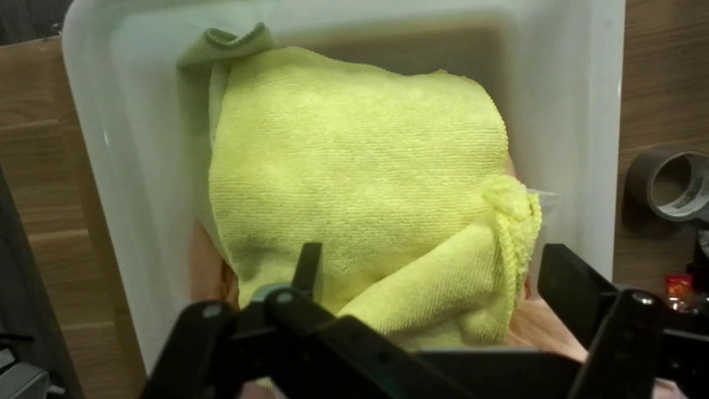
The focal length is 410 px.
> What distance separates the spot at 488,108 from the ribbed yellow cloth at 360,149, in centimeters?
About 7.7 cm, straight-line.
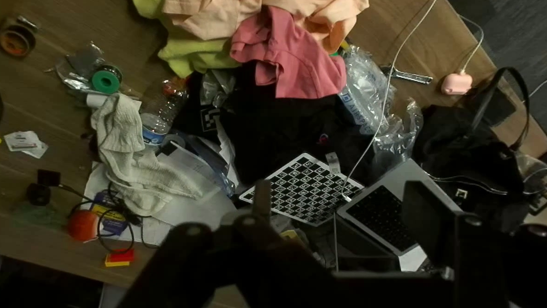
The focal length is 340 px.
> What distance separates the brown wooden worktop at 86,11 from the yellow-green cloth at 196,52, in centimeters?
About 20.0 cm, straight-line.
